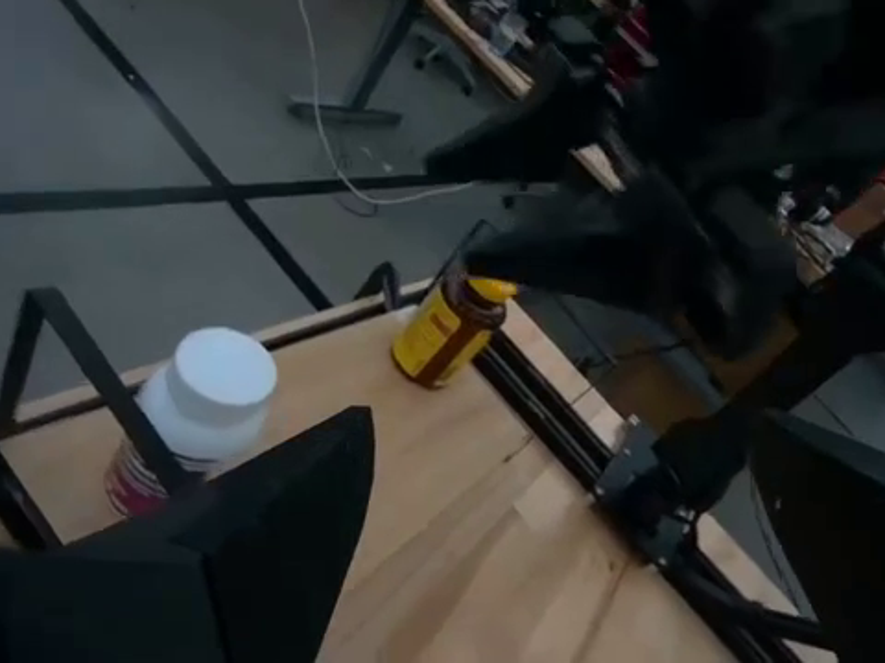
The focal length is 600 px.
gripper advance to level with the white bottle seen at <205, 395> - 16.9 cm
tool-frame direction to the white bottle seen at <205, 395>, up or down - down
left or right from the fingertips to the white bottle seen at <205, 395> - left
